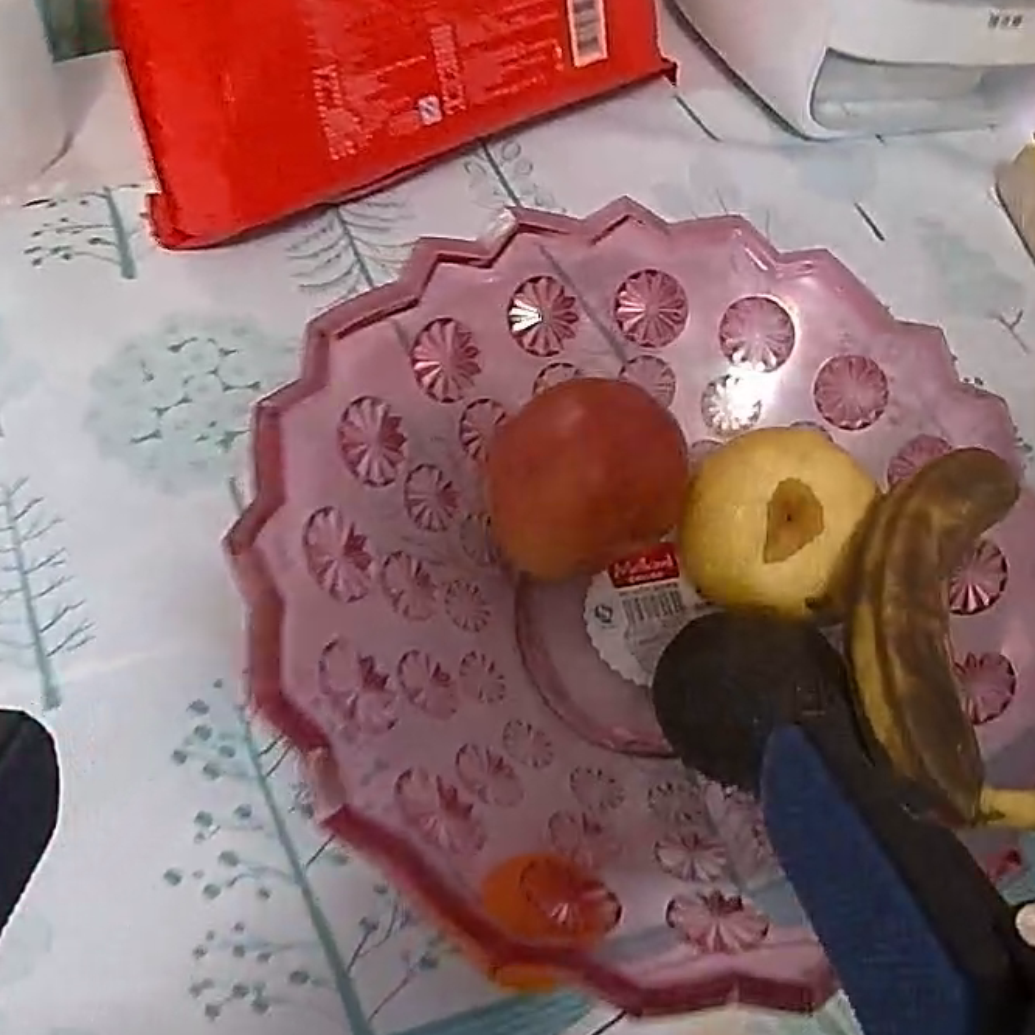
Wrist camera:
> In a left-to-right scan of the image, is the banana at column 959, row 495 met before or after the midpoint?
after
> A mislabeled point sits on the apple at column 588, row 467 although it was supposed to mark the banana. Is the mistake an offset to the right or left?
left
